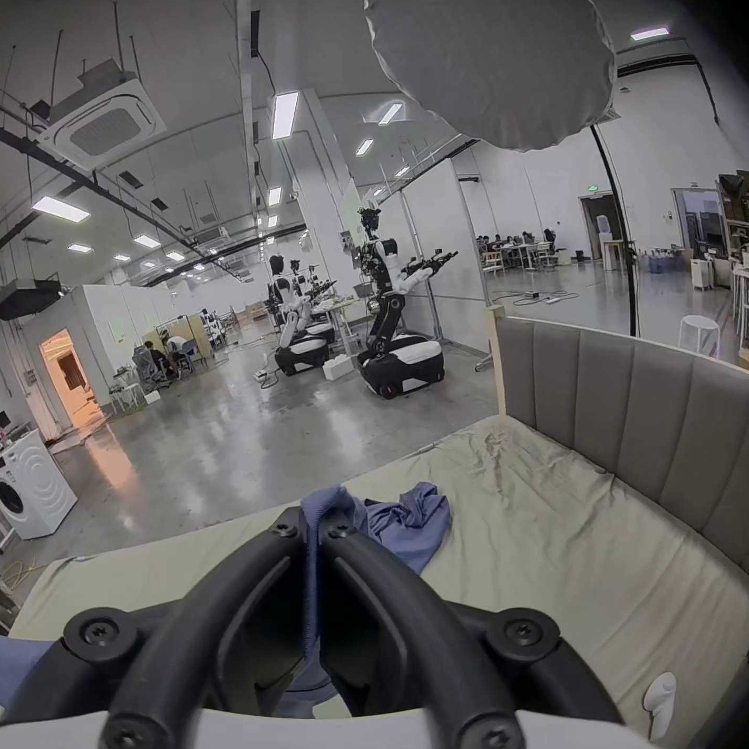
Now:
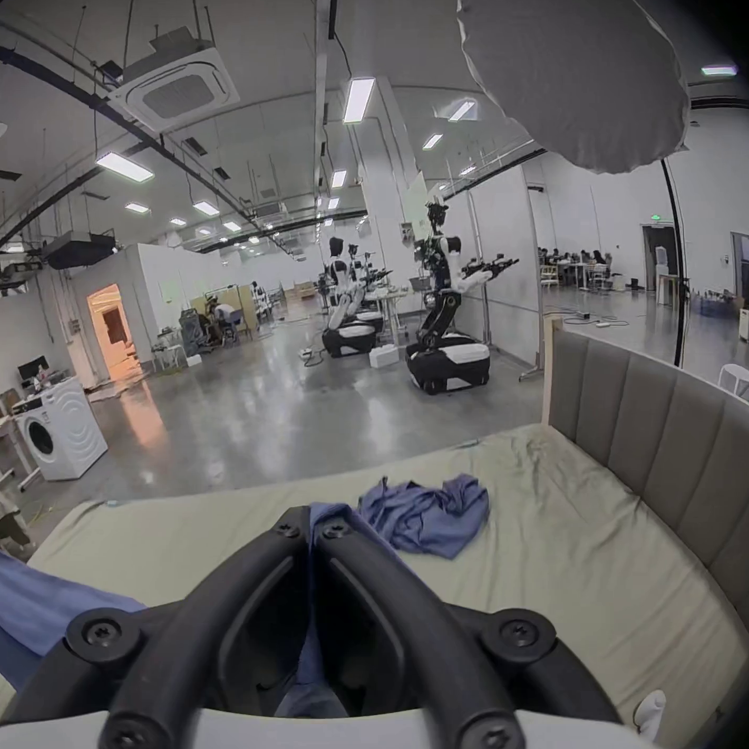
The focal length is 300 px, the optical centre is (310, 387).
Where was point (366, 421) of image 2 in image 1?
[330, 435]
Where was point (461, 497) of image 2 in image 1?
[420, 509]
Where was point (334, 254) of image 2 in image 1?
[276, 273]
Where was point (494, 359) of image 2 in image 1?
[447, 353]
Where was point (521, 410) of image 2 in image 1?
[481, 400]
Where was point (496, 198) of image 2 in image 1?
[428, 194]
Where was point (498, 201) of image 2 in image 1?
[431, 197]
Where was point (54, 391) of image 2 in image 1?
[15, 449]
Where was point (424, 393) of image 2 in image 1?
[381, 398]
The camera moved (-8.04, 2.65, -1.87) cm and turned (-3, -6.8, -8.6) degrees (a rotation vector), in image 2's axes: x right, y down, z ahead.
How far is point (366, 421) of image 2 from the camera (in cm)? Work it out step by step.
Same point in image 1: (330, 435)
Lens distortion: small
With the camera's turn undone = (330, 435) rotated by (3, 6.8, 8.6) degrees = (359, 425)
Shift in x = 359 - 366 = -7 px, too small to triangulate
Depth by eye ~ 224.5 cm
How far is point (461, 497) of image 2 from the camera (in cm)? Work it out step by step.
Same point in image 1: (420, 509)
Lens distortion: too large to triangulate
Depth by eye ~ 66.5 cm
